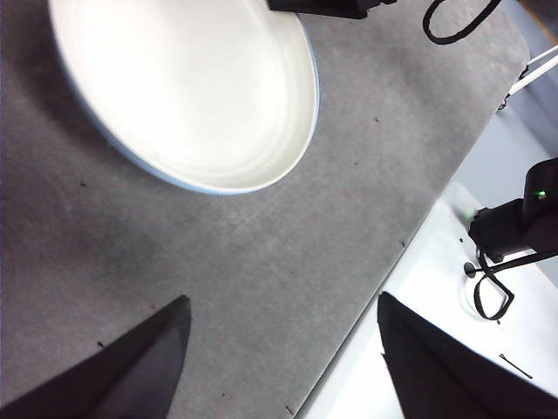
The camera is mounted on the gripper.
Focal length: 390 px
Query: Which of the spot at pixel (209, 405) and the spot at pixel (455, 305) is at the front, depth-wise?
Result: The spot at pixel (209, 405)
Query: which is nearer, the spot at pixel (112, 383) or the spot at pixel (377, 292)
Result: The spot at pixel (112, 383)
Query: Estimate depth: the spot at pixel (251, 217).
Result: Approximately 37.2 cm
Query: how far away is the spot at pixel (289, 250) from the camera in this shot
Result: Approximately 38.1 cm
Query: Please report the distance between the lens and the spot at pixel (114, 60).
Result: Approximately 29.2 cm
